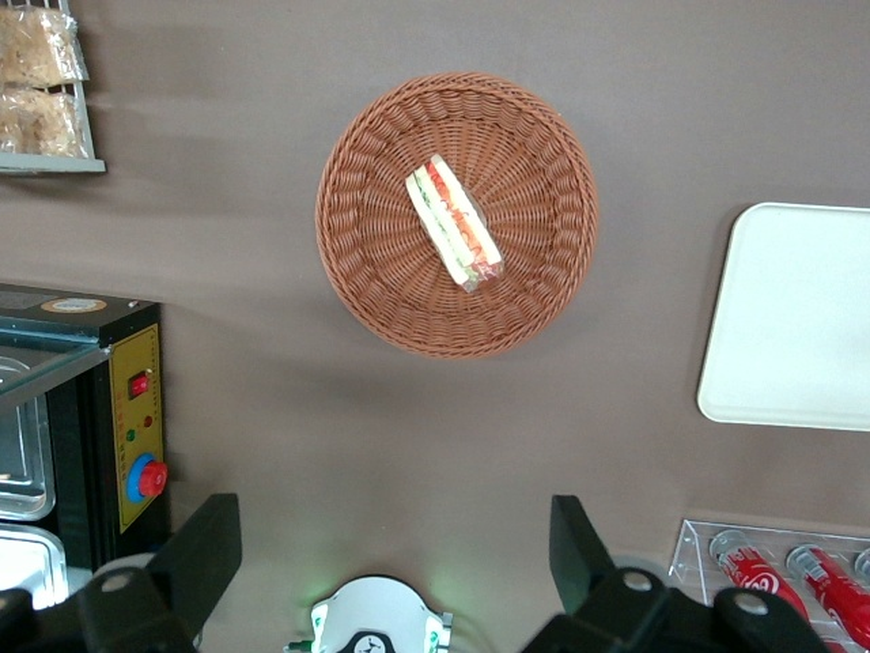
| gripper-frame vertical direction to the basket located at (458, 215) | up |
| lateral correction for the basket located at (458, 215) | right |
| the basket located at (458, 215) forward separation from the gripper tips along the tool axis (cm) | 36.8 |
